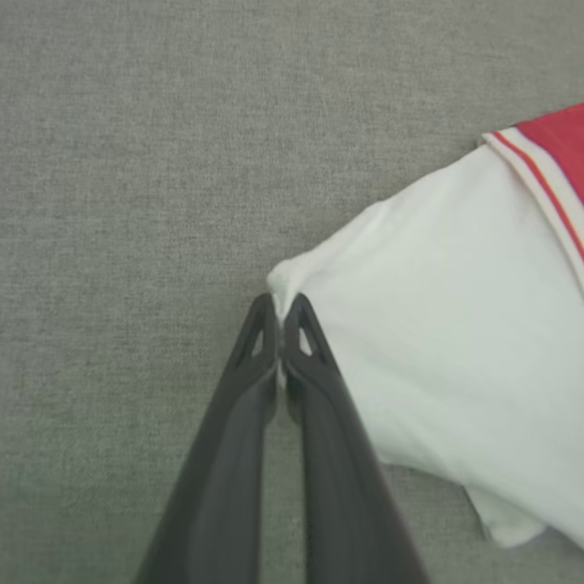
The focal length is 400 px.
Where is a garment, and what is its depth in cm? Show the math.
Position in the image: (562, 366)
Opposite edges: (526, 122), (526, 537)
Size in the image = 537 - 122 = 415 px
Real size ≈ 15.8 cm
Depth = focal length × real size / size in the image = 400 × 15.8 / 415 = 15.2 cm
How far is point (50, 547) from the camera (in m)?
0.11
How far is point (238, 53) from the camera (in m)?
0.16
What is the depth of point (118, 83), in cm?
15.0
